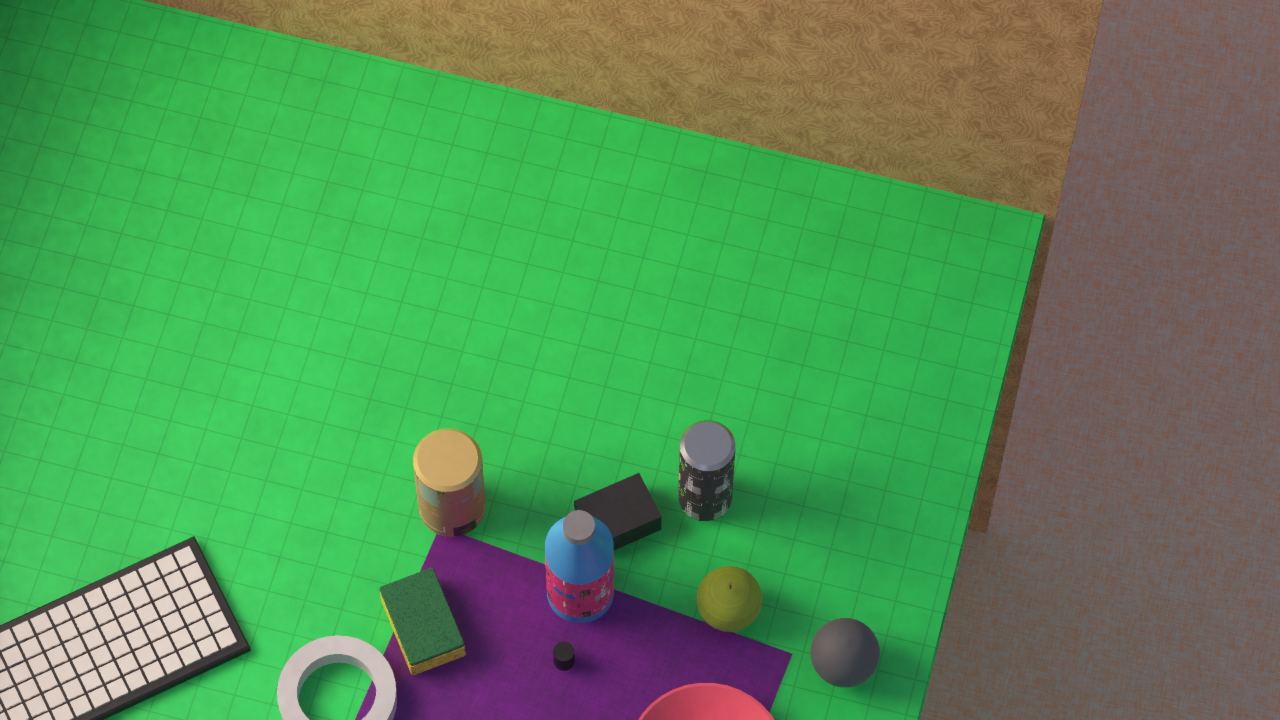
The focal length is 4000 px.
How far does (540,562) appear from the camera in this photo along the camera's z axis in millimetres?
3902

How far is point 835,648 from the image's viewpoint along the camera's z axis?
3.798 meters

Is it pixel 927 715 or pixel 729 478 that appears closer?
pixel 729 478

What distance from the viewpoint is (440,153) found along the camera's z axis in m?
4.090

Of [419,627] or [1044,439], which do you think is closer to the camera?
[419,627]

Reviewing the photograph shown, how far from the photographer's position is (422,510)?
12.740ft

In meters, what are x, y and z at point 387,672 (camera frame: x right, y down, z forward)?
(-0.242, 0.299, 3.827)

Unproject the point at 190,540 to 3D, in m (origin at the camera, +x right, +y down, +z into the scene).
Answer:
(-0.438, 0.176, 3.895)

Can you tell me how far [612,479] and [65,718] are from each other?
581mm

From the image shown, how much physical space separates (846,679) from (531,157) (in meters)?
0.661

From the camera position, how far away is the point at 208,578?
3878 millimetres

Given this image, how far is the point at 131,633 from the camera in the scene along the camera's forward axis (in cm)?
385.1

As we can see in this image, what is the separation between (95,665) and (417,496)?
0.349 m

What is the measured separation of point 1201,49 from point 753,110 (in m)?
1.251

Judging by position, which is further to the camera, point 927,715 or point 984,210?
point 927,715

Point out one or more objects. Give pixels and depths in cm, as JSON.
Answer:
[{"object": "cap", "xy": [563, 656], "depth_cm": 383.1}, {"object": "can", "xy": [706, 470], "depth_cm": 380.2}]

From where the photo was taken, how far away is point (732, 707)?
382.4cm

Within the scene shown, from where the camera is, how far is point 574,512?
12.264 feet
